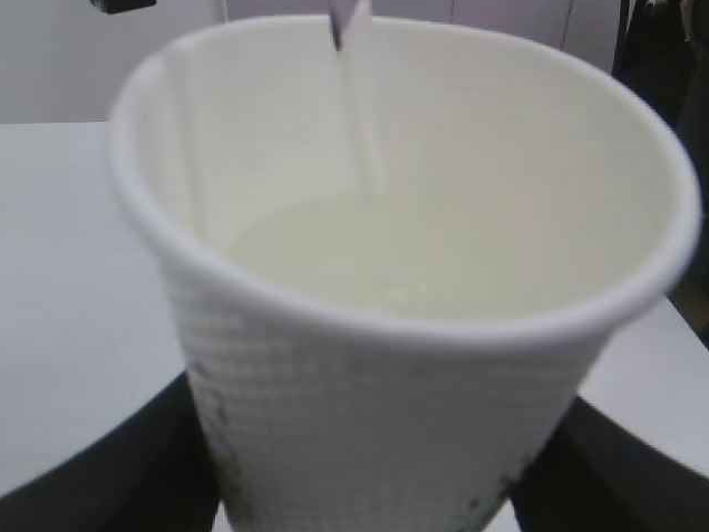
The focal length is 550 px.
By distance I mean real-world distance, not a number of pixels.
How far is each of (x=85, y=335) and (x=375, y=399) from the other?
32.7 centimetres

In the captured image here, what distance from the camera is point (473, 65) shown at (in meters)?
0.109

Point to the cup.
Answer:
(410, 366)

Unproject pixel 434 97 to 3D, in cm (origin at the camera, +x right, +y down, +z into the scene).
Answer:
(1.7, -3.6, 11.5)

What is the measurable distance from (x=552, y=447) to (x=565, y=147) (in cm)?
5.3

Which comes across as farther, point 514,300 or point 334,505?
point 514,300

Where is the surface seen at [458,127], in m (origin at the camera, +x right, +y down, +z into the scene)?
(0.022, -0.029, 0.116)

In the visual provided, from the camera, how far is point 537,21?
1.120 meters

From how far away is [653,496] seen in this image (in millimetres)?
68

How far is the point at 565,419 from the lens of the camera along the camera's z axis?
8.8 centimetres

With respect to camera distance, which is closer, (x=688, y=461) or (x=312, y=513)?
(x=312, y=513)

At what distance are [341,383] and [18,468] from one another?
10.88 inches

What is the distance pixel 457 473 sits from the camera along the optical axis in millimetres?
76

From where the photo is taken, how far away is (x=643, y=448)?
0.081 metres

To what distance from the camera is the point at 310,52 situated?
109 mm

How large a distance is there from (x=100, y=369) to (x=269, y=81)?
0.266m

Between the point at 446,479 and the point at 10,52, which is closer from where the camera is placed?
the point at 446,479

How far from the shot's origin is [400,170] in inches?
4.93
